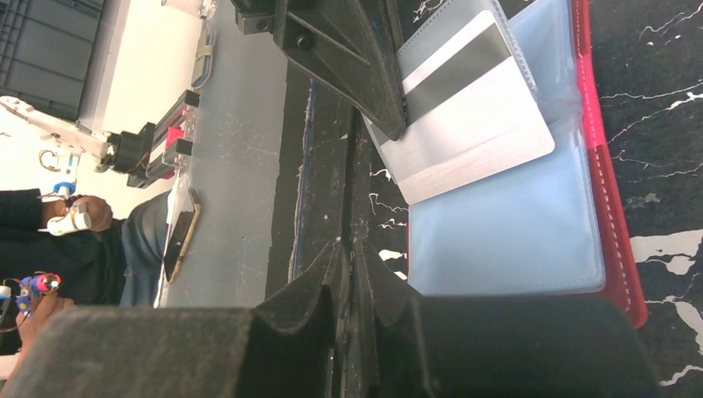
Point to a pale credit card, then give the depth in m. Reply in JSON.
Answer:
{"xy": [472, 125], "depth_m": 0.141}

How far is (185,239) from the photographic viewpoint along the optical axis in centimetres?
62.1

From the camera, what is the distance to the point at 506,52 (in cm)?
12.1

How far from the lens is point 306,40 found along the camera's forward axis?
183 millimetres

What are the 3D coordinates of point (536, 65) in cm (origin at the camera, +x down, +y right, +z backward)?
(-5.9, 7.9, -15.2)

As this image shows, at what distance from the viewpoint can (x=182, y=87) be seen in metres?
2.183

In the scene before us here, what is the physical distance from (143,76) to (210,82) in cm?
171.6

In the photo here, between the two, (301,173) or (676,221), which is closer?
(676,221)

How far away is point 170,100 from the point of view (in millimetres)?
2128

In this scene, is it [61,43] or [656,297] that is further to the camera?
[61,43]

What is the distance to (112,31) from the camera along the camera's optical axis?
201.2cm

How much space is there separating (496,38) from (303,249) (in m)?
0.270

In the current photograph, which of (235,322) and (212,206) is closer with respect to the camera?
(235,322)

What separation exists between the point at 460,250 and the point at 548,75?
0.261 feet

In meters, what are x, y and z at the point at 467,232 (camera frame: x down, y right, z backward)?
(0.012, 0.048, -0.149)

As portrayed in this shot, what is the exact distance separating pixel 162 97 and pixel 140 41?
1.164 ft

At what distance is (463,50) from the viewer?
0.133m

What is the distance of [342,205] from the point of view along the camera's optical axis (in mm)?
324
